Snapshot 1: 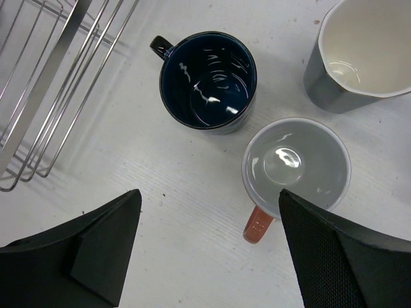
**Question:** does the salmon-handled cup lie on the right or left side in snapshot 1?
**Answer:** right

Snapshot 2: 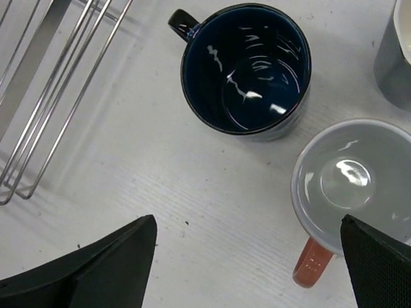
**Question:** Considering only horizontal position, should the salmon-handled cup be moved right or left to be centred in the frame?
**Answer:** left

